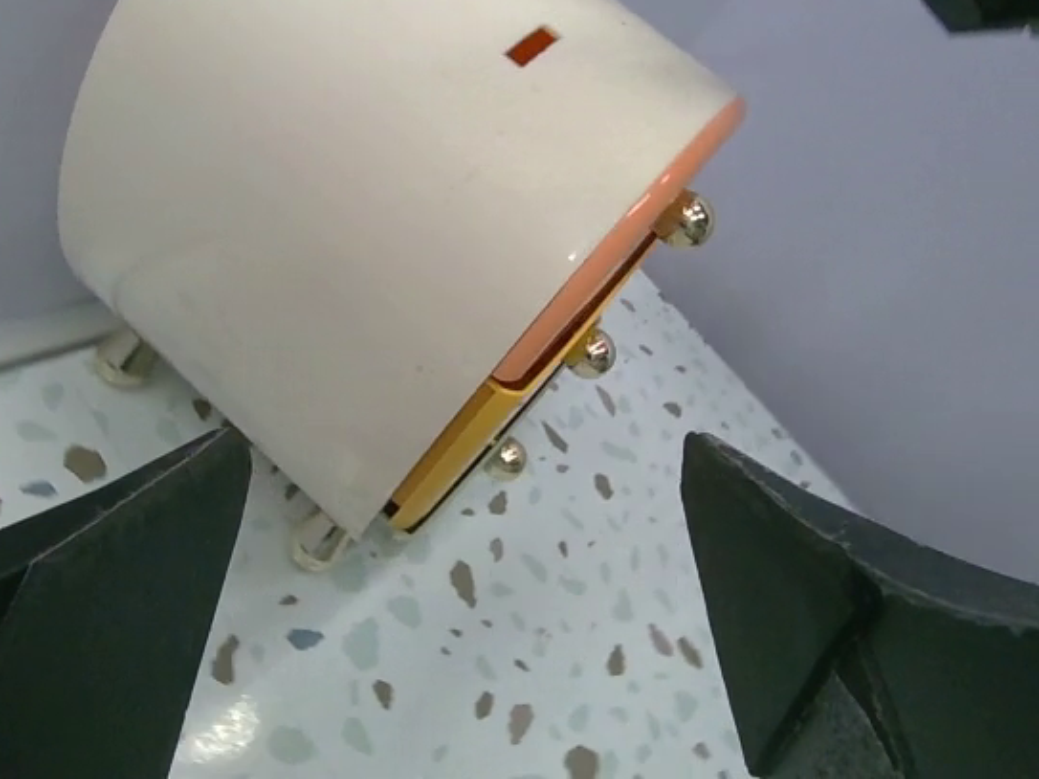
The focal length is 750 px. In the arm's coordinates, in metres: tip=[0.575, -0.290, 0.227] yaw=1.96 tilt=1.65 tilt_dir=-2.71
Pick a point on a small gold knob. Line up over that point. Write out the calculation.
Small gold knob: at (685, 224)
Where the gripper would land: (188, 758)
Offset right in the image ~ 0.091 m
Offset up in the image ~ 0.141 m
Image right, in the arm's axes = (cos(yaw), sin(yaw)) = (cos(1.96), sin(1.96)) = (-0.379, 0.925)
Image up, in the arm's axes = (-sin(yaw), cos(yaw)) = (-0.925, -0.379)
Move = offset right * image right + offset up * image up = 0.091 * (-0.379, 0.925) + 0.141 * (-0.925, -0.379) = (-0.165, 0.031) m
Target = tip + move = (0.575, -0.290) + (-0.165, 0.031) = (0.410, -0.259) m
Distance to move = sqrt((-0.165)**2 + 0.031**2) = 0.168 m
Lined up already (within 0.02 m)? 0.168 >= 0.02, so no
